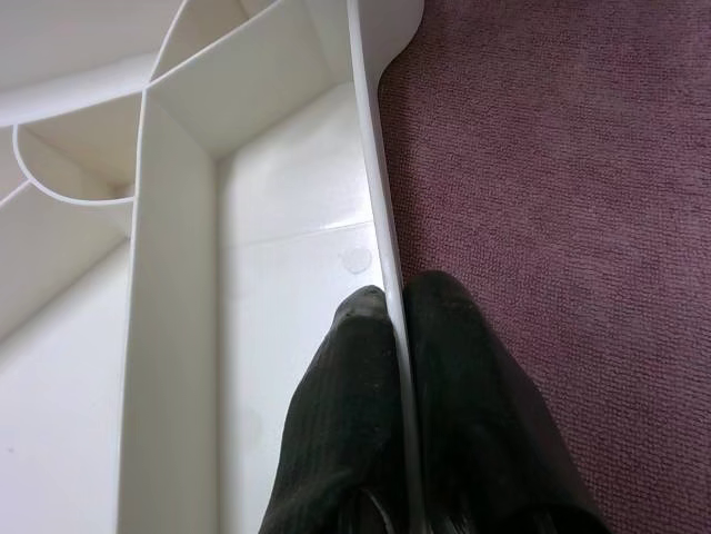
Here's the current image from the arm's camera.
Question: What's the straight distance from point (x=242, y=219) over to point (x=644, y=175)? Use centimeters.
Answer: 12.1 centimetres

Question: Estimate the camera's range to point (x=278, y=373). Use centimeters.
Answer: 12.7 centimetres

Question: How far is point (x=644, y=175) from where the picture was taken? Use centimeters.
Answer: 11.3 centimetres

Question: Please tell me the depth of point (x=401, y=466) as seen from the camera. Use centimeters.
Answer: 6.2 centimetres

